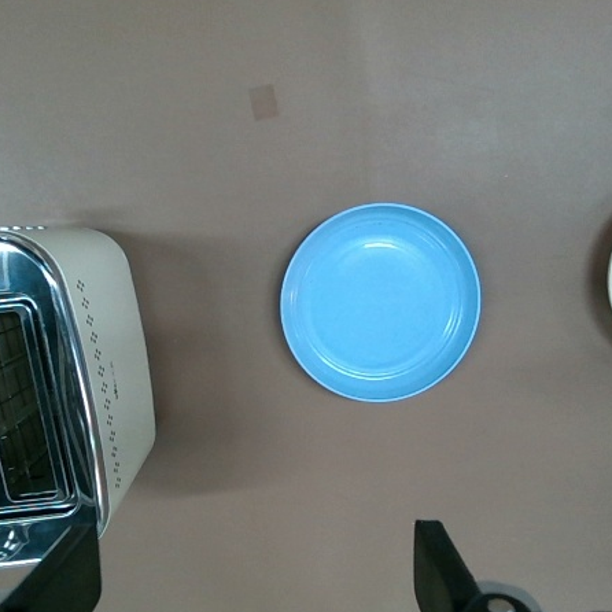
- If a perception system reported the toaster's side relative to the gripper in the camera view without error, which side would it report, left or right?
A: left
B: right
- A
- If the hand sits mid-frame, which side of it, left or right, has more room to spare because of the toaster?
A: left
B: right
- B
